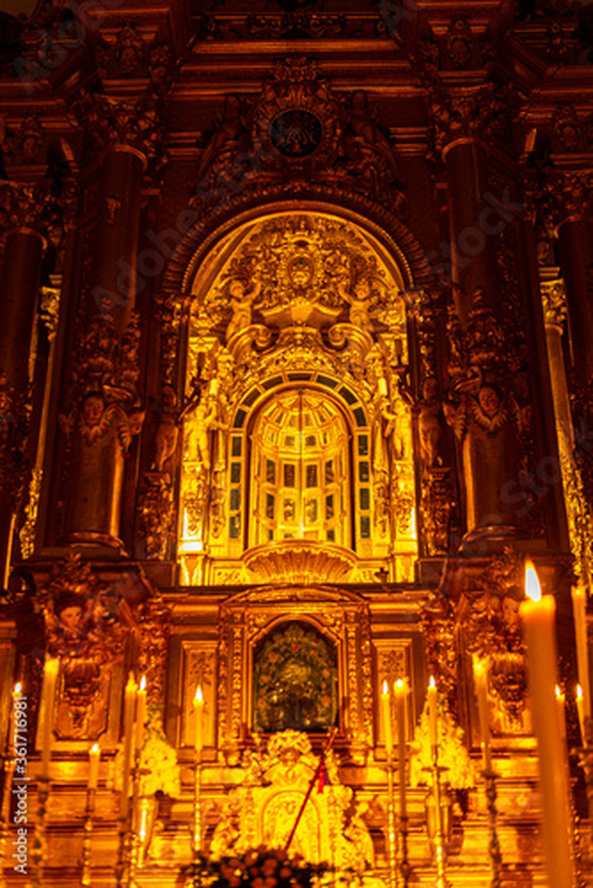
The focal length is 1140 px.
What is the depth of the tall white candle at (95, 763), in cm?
665.0
